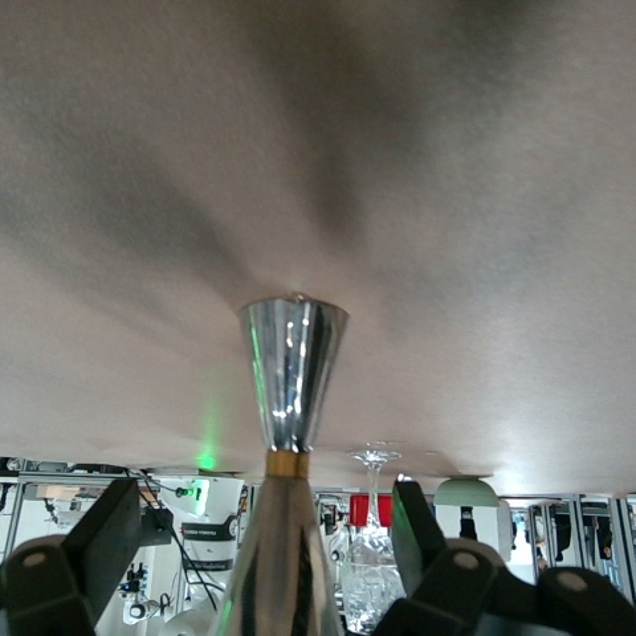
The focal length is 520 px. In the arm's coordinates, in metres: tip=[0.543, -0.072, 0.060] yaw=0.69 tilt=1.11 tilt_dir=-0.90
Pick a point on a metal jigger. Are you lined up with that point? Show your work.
Metal jigger: at (282, 586)
Where the gripper would land, going straight down: (266, 466)
Error right in the picture ≈ 0.006 m
Error up in the picture ≈ 0.014 m, ignoring height (the point only appears below the landing spot because of the viewpoint)
Picture right, in the arm's axes = (cos(yaw), sin(yaw)) = (cos(0.69), sin(0.69)) = (0.771, 0.637)
Picture up, in the arm's axes = (-sin(yaw), cos(yaw)) = (-0.637, 0.771)
Move = error right * picture right + error up * picture up = 0.006 * (0.771, 0.637) + 0.014 * (-0.637, 0.771) = (-0.004, 0.015) m
Target = tip + move = (0.543, -0.072) + (-0.004, 0.015) = (0.539, -0.057) m
Distance to move = sqrt((-0.004)^2 + 0.015^2) = 0.016 m
Lined up (within 0.02 m)? 0.016 < 0.02, so yes
